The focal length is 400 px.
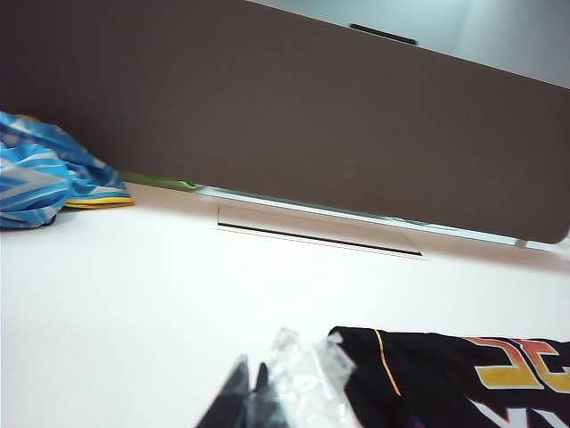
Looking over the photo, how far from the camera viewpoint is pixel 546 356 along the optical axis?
18.51 inches

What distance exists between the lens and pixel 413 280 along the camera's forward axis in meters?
0.63

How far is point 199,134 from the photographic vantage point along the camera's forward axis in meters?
0.71

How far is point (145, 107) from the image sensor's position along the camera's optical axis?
674mm

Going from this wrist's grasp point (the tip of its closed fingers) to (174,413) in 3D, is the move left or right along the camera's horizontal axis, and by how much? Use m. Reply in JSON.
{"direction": "left", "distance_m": 0.080}

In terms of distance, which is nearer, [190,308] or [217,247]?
[190,308]

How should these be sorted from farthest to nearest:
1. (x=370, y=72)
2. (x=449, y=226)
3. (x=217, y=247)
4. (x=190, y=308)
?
1. (x=449, y=226)
2. (x=370, y=72)
3. (x=217, y=247)
4. (x=190, y=308)

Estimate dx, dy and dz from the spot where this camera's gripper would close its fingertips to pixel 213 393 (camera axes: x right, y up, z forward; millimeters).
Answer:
(-56, -109, 240)

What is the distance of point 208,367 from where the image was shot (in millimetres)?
359

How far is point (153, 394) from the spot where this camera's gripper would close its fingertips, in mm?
267

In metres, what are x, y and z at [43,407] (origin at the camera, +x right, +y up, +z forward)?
(-0.177, -0.136, 0.286)

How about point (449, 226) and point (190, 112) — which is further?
point (449, 226)

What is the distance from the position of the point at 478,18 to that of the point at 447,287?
1986mm

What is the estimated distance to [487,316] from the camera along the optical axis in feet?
1.87

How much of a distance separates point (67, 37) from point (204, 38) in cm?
20.4

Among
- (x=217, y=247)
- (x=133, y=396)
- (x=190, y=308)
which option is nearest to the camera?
(x=133, y=396)

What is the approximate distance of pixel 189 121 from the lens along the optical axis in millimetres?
694

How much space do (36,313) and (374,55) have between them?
605 millimetres

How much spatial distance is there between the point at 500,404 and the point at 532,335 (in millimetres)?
200

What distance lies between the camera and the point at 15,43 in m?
0.61

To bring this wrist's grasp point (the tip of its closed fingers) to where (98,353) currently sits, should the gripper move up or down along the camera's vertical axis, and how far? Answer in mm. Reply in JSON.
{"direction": "down", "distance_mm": 79}

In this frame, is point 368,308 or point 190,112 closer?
point 368,308

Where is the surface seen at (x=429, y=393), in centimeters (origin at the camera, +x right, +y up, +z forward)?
(12.9, -16.8, 38.3)

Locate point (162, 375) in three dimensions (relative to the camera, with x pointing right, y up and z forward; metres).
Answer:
(-0.108, -0.134, 0.339)

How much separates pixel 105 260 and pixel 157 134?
0.952ft

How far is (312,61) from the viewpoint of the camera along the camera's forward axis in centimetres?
67.7

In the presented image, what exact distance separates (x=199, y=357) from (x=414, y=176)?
1.897 feet
